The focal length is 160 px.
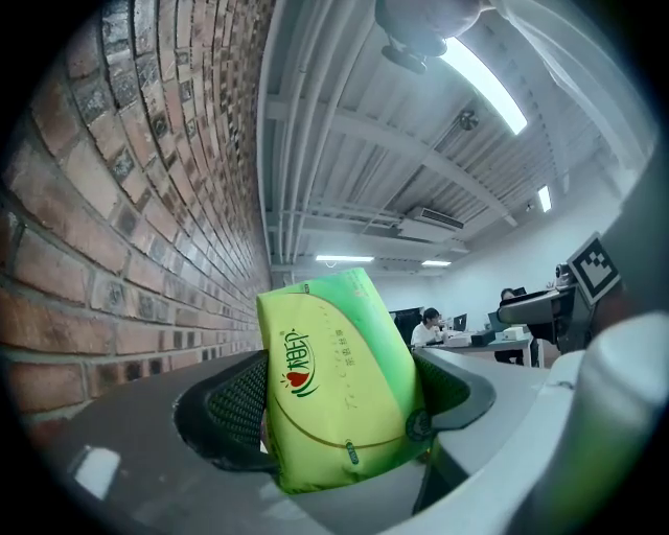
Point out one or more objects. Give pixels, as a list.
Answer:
- pack (336, 375)

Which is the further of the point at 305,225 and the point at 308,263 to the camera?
the point at 308,263

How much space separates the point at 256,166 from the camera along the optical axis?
1.063m

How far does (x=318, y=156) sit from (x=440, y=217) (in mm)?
2257

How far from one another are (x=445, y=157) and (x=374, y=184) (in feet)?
3.486

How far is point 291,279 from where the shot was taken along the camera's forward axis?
11.269 feet

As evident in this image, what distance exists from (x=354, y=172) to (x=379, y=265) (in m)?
2.694

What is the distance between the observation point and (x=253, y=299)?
1.328 m

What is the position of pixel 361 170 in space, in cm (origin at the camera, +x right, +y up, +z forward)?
(30.4, 129.6, 186.9)

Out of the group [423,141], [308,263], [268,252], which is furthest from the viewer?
[308,263]

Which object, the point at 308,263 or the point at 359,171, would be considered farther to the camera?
the point at 308,263

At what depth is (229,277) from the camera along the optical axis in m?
0.708

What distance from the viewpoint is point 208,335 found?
0.441m

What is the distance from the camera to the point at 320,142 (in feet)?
3.644

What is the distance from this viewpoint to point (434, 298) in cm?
499.1

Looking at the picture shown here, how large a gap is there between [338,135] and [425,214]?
5.759ft

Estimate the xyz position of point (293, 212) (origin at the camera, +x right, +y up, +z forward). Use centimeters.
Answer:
(-55.3, 69.5, 183.9)

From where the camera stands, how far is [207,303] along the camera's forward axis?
1.510 ft
